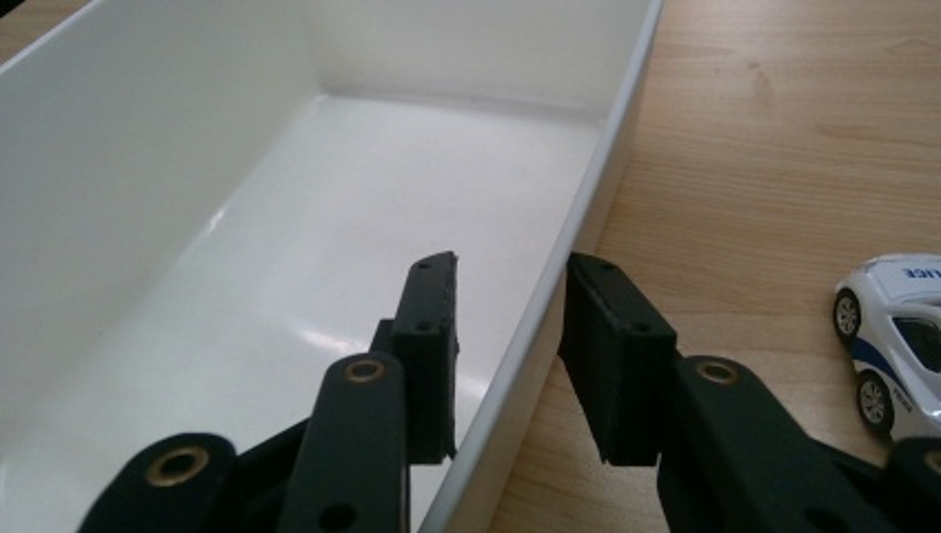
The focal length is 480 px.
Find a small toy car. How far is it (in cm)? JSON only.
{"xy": [897, 334], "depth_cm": 12.7}
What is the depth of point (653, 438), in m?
0.076
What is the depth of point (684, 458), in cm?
6.6
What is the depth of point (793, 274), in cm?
16.7
